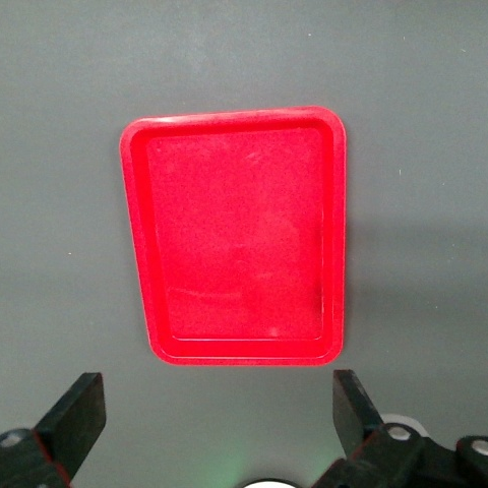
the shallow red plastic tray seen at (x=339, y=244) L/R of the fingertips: right
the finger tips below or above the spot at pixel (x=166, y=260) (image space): below
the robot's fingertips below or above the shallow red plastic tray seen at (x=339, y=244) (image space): below
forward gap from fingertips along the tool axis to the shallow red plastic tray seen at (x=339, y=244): 32.6 cm
